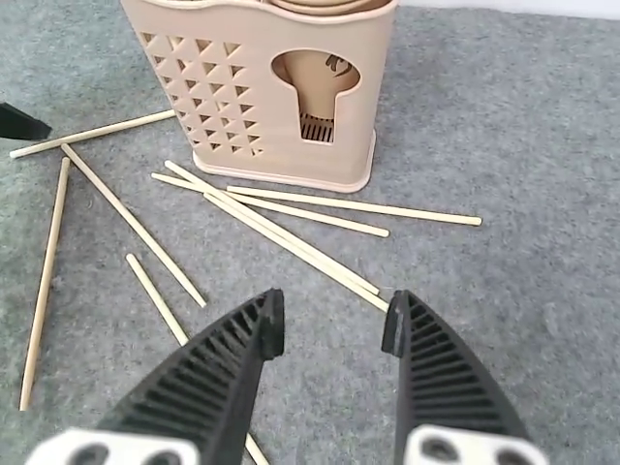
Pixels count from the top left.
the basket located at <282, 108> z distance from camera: 27cm
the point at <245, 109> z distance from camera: 28cm
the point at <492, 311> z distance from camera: 30cm
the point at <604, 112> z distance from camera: 38cm
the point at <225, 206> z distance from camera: 34cm
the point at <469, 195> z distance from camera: 34cm
